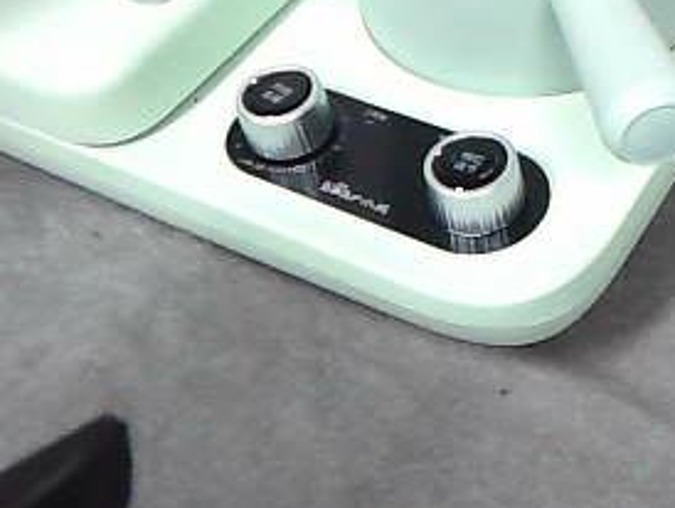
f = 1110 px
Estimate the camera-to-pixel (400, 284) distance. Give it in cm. 37.6 cm
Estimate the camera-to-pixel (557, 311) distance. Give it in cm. 36.5 cm
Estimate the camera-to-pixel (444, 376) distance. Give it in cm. 40.9 cm
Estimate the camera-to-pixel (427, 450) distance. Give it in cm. 39.1 cm
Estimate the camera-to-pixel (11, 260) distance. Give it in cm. 49.8 cm
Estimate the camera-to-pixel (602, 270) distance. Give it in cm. 36.9 cm
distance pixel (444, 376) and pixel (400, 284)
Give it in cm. 5.1 cm
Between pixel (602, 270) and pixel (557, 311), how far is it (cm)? 2.2 cm
